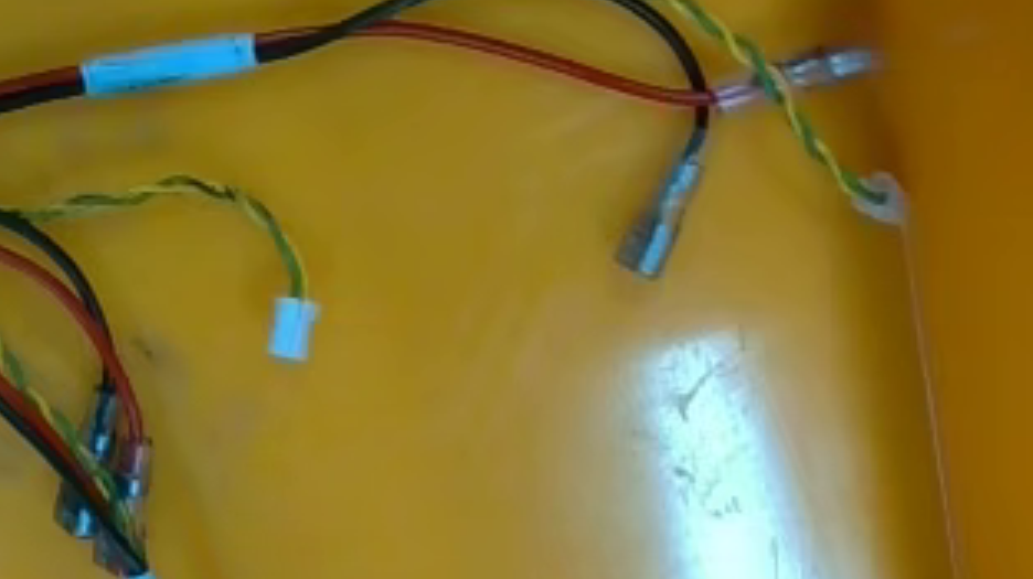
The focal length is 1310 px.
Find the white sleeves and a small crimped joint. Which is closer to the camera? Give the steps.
White sleeves: pixel (167, 64), depth ≈ 16.8 cm
Small crimped joint: pixel (124, 474), depth ≈ 19.0 cm
Comparison: 16.8 < 19.0
Closer: white sleeves
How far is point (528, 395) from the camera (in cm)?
19.2
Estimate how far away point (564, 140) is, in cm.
17.9
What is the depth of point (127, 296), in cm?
18.3
